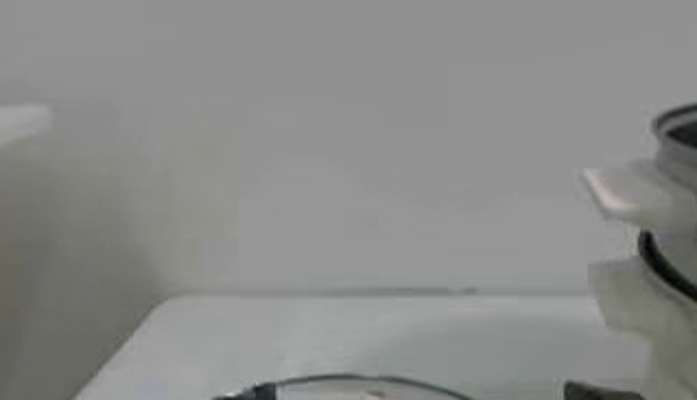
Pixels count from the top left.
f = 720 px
From where this photo was taken, how far away is the spot at pixel (296, 184)?
a. 121.2 centimetres
b. 70.9 centimetres
c. 41.5 centimetres
b.
Camera distance of the spot at pixel (160, 394)?
a. 30.5 centimetres
b. 56.4 centimetres
b.
Quick one: depth of the spot at pixel (51, 79)?
a. 33.6 centimetres
b. 48.5 centimetres
c. 70.2 centimetres
d. 23.2 centimetres
c.
How far is it from the spot at pixel (51, 79) over to the spot at pixel (20, 88)?
a. 3.2 centimetres
b. 5.0 centimetres
a.
Distance of the spot at pixel (20, 88) from the lens?
a. 70.7 centimetres
b. 140.8 centimetres
c. 35.5 centimetres
d. 280.5 centimetres
a.
Report the depth value at the spot at pixel (162, 136).
a. 180.7 centimetres
b. 44.3 centimetres
c. 70.8 centimetres
d. 113.1 centimetres
c.
